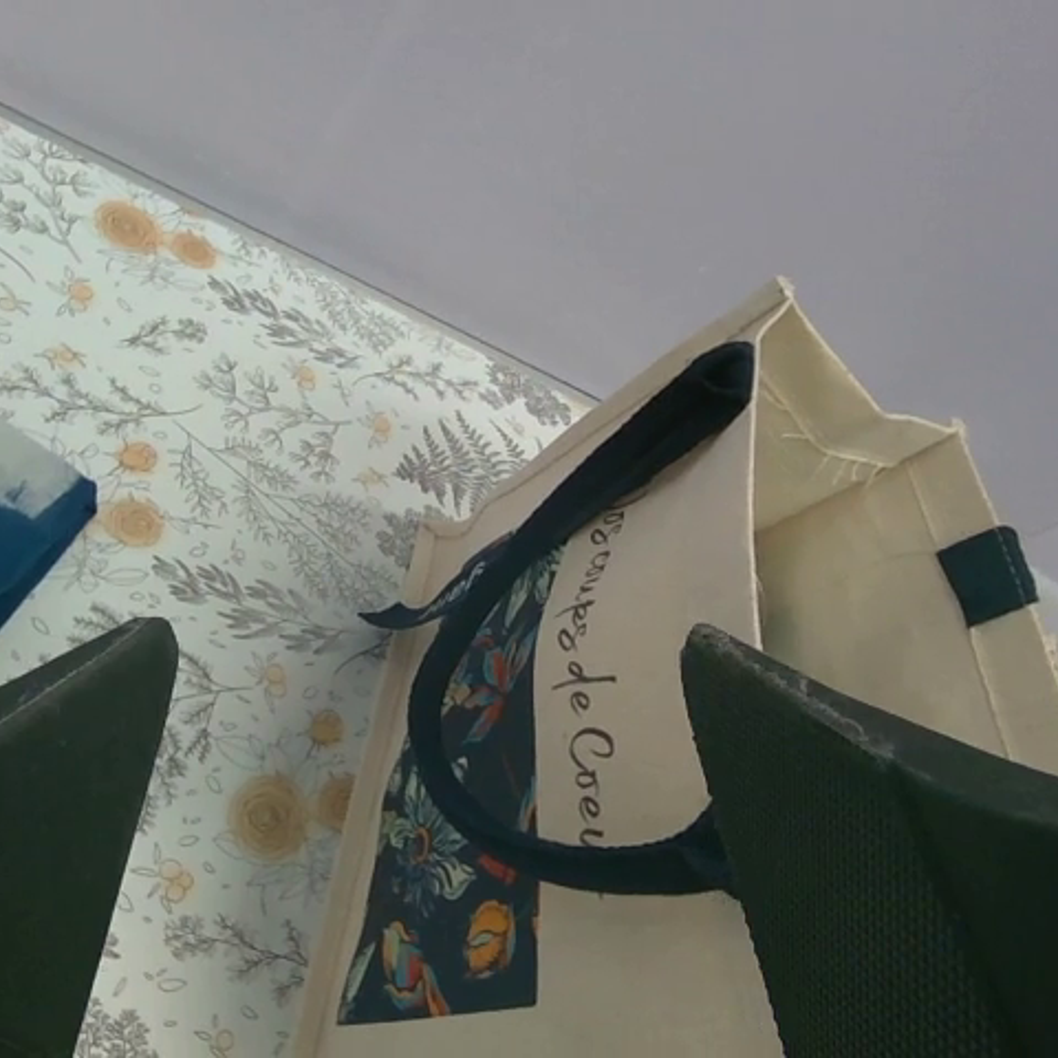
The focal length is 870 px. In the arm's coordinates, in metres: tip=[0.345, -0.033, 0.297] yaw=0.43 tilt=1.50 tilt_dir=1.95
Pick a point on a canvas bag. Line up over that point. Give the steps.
Canvas bag: at (882, 618)
Going straight down, the gripper lands at: (41, 910)
Offset right in the picture ≈ 0.303 m
Offset up in the picture ≈ 0.131 m
Picture right, in the arm's axes = (cos(yaw), sin(yaw)) = (cos(0.43), sin(0.43)) = (0.909, 0.417)
Picture up, in the arm's axes = (-sin(yaw), cos(yaw)) = (-0.417, 0.909)
Move = offset right × picture right + offset up × picture up = 0.303 × (0.909, 0.417) + 0.131 × (-0.417, 0.909) = (0.221, 0.245) m
Goal = tip + move = (0.345, -0.033) + (0.221, 0.245) = (0.566, 0.212) m
Distance to move = √(0.221² + 0.245²) = 0.330 m
Lined up before the move (within 0.02 m)? 0.330 ≥ 0.02, so no
